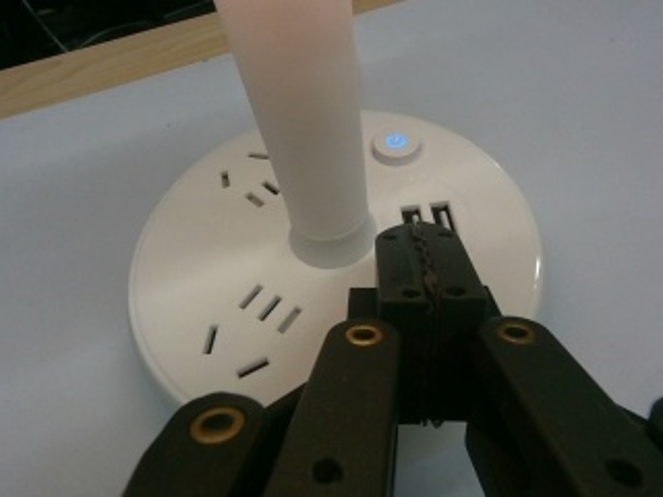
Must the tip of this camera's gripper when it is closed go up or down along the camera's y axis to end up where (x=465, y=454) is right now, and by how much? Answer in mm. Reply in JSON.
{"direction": "down", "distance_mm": 47}

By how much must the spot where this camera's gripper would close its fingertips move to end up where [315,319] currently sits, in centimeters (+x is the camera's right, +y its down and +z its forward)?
(-2.3, 1.0, 0.1)

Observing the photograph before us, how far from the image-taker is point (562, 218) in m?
0.16

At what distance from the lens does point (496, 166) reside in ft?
0.45

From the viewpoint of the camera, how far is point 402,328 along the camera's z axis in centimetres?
7.4

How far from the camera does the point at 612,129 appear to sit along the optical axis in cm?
18.1

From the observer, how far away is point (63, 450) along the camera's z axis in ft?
0.44

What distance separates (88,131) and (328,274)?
0.17 m

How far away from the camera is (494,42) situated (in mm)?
230

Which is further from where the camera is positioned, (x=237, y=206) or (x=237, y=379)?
(x=237, y=206)

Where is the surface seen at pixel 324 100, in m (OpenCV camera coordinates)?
(-0.001, -0.027, 0.084)

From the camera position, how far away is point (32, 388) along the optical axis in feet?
0.48

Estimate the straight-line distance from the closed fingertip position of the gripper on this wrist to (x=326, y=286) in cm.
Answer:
2.2

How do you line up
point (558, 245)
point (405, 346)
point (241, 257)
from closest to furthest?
point (405, 346)
point (241, 257)
point (558, 245)

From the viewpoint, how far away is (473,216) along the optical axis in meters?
0.13

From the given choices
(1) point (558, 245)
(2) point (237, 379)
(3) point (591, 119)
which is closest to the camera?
(2) point (237, 379)

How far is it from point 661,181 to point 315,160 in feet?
0.48

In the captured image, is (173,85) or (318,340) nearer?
(318,340)

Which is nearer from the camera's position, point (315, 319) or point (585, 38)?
point (315, 319)

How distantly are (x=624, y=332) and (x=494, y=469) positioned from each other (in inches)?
3.51

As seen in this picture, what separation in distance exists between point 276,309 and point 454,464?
0.06 m

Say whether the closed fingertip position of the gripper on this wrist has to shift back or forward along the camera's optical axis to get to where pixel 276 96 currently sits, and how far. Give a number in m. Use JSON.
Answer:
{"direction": "back", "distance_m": 0.030}

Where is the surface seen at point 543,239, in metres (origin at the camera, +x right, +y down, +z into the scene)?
(0.075, -0.003, 0.153)

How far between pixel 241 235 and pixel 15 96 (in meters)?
0.24

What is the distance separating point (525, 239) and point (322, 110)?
0.07m

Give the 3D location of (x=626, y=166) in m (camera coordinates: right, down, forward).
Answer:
(0.117, -0.033, 0.168)

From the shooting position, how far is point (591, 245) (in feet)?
0.49
